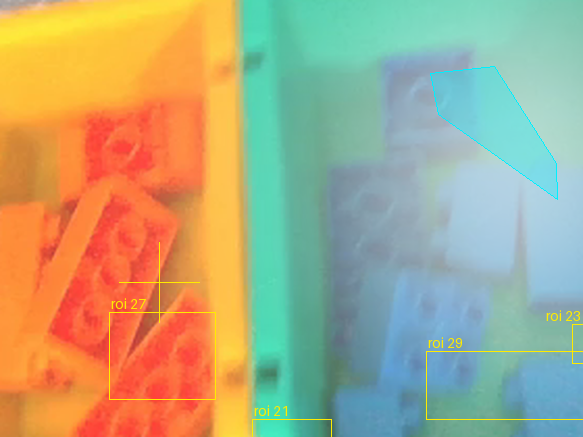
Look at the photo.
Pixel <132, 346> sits 292 mm from the camera.
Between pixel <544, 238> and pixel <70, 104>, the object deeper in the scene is pixel <70, 104>.
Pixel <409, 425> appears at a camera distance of 240 mm.
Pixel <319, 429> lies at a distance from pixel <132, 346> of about 92 mm.
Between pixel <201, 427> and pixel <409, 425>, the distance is 70 mm.
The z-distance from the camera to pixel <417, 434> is 261 mm.
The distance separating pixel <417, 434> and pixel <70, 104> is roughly 171 mm.
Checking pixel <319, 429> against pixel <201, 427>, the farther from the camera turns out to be pixel <201, 427>.
